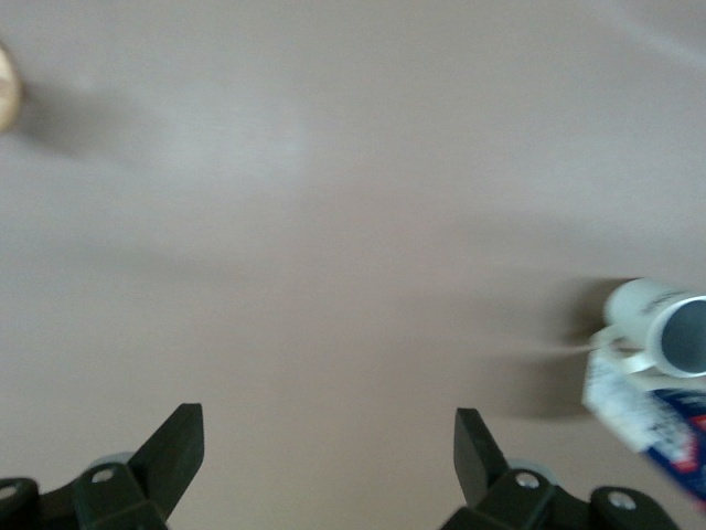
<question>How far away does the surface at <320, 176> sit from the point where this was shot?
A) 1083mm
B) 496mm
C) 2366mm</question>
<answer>B</answer>
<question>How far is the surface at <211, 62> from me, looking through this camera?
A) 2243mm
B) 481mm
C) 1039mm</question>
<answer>B</answer>
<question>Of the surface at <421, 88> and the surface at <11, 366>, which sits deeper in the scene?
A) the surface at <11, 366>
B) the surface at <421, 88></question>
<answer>A</answer>
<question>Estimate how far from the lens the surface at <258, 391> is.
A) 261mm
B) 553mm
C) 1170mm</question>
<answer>B</answer>
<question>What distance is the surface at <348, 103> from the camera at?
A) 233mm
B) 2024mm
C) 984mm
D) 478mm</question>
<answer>D</answer>
